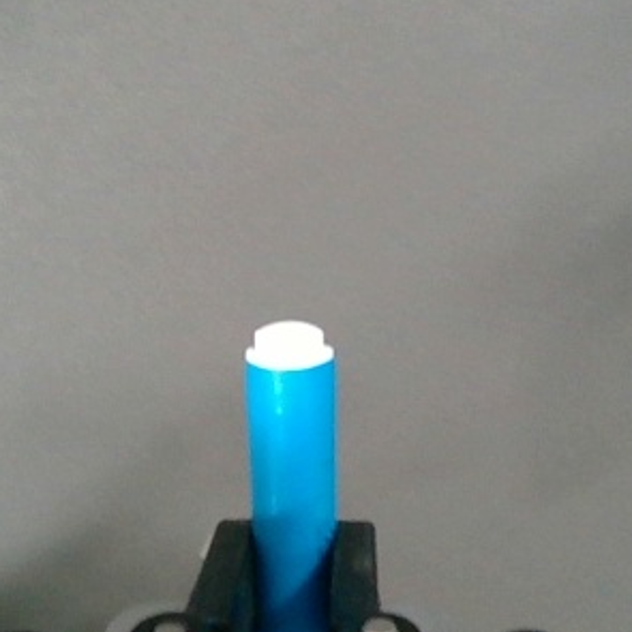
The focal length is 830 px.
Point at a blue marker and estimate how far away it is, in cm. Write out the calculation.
Position in the image: (290, 363)
Edge pixels: (258, 561), (326, 561)
Size in pixels = 326 - 258 = 68 px
Physical size: about 1.2 cm
Distance from the camera = focal length * physical size / size in pixels = 830 * 1.2 / 68 = 14.6 cm
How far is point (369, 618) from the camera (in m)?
0.121
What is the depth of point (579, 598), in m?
0.378
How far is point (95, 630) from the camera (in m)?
0.374
